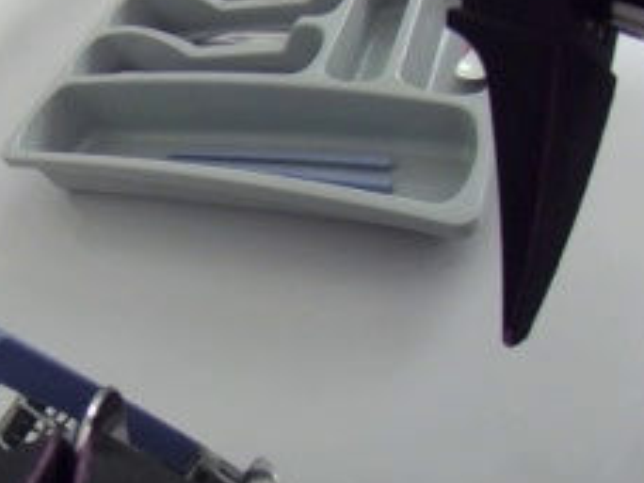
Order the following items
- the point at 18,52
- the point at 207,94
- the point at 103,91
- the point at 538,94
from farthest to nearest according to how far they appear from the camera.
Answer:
the point at 18,52
the point at 103,91
the point at 207,94
the point at 538,94

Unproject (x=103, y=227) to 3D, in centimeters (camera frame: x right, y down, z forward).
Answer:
(-16.0, -1.1, 45.2)

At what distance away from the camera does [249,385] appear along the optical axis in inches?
13.32

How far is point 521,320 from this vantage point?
16.0cm

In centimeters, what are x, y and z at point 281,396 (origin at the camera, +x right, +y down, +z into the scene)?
(-1.9, 8.1, 32.9)

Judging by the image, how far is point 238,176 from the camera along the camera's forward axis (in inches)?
14.49

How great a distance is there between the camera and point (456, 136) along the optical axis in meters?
0.381

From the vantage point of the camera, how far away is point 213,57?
499 millimetres

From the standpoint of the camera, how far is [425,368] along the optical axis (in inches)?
12.46

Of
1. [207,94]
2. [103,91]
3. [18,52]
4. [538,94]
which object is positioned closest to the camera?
[538,94]

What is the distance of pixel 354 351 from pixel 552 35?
0.744ft

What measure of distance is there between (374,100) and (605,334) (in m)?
0.192

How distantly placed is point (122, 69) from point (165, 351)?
0.942 ft

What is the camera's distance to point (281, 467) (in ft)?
0.997

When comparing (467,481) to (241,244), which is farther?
(241,244)

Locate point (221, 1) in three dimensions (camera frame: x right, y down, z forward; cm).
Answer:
(-7.8, -21.3, 53.9)

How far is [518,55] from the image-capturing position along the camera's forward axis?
138 mm

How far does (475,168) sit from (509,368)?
0.344 ft

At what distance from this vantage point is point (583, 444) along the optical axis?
0.270 metres

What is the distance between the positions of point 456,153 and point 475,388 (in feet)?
0.483

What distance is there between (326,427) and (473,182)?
0.146 metres

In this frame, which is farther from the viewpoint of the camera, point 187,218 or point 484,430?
point 187,218

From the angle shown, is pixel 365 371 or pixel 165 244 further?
pixel 165 244
